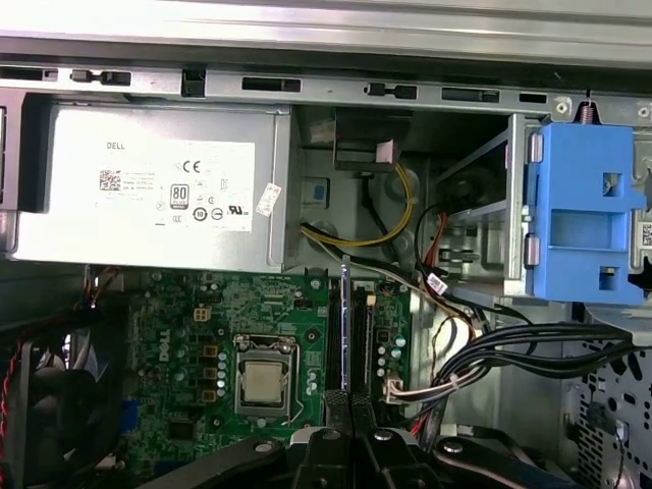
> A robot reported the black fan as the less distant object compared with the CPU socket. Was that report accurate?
Yes.
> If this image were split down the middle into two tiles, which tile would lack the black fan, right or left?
Right.
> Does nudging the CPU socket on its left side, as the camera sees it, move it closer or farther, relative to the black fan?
Farther.
